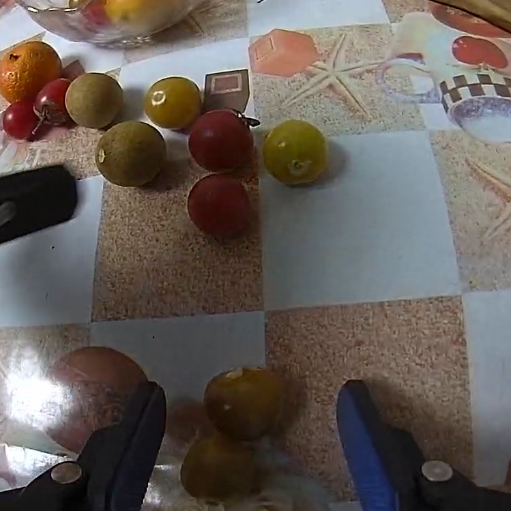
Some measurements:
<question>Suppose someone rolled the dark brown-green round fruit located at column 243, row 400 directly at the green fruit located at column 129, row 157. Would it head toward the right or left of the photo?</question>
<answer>left</answer>
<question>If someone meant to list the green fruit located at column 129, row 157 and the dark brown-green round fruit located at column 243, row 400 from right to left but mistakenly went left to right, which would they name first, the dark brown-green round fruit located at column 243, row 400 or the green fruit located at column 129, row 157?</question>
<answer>the green fruit</answer>
